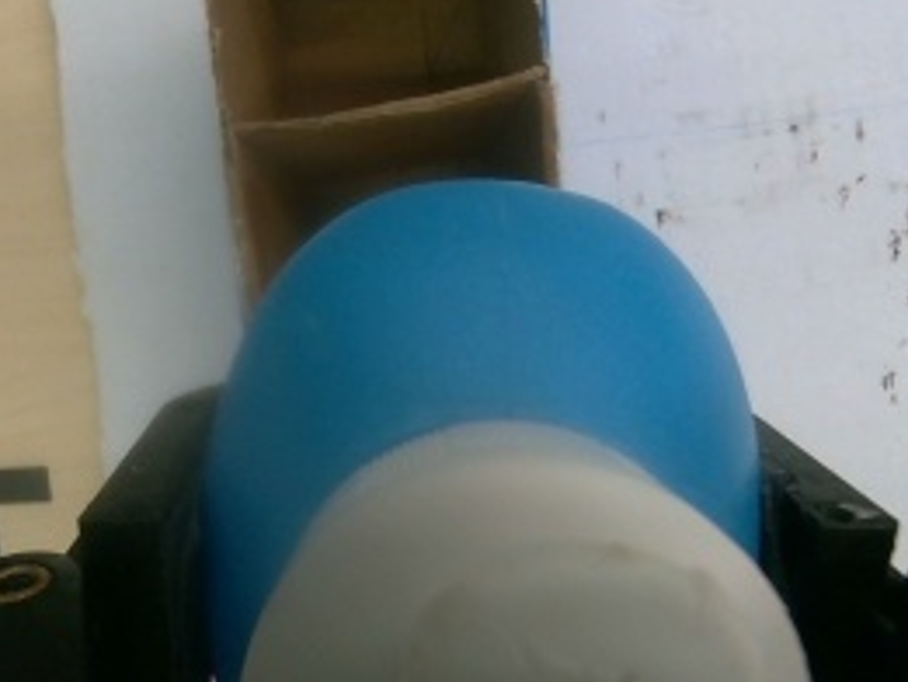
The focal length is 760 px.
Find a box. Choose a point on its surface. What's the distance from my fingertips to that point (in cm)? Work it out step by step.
Where the fingertips would meet: pixel (433, 437), depth ≈ 11.4 cm
Box: pixel (380, 71), depth ≈ 37.8 cm
Forward = object depth − fingertip depth = 37.8 − 11.4 = 26.4 cm
Right of the fingertips ≈ -0.4 cm
Down from the fingertips ≈ -16.6 cm
Total distance = √(forward² + right² + down²) = √(26.4² + (-0.4)² + (-16.6)²) = 31.2 cm
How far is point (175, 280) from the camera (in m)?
0.409
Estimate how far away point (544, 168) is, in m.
0.225
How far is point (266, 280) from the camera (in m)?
0.254
